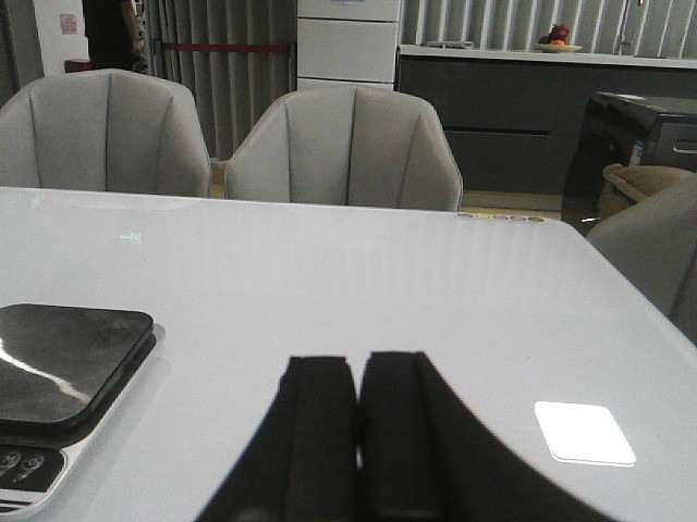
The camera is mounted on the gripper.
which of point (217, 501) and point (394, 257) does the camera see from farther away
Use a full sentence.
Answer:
Ranking point (217, 501) and point (394, 257) by depth, the farther comes out as point (394, 257).
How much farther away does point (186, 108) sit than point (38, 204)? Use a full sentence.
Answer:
Point (186, 108) sits deeper in the scene than point (38, 204), by 314 mm.
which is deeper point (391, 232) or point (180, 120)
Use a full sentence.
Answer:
Out of point (391, 232) and point (180, 120), the one further from the camera is point (180, 120).
